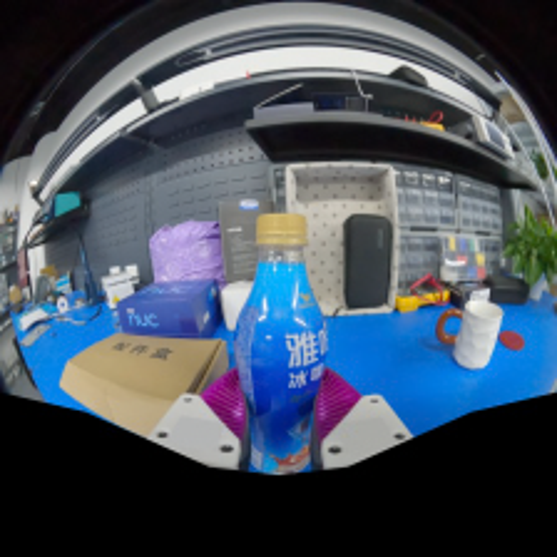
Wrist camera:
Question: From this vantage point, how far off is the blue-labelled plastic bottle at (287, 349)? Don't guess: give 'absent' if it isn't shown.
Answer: approximately 9.2 centimeters

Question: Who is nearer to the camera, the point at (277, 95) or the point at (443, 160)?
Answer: the point at (277, 95)

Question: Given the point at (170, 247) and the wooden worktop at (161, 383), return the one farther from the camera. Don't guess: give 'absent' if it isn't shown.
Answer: absent

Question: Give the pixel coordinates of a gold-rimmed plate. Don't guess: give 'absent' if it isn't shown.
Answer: absent

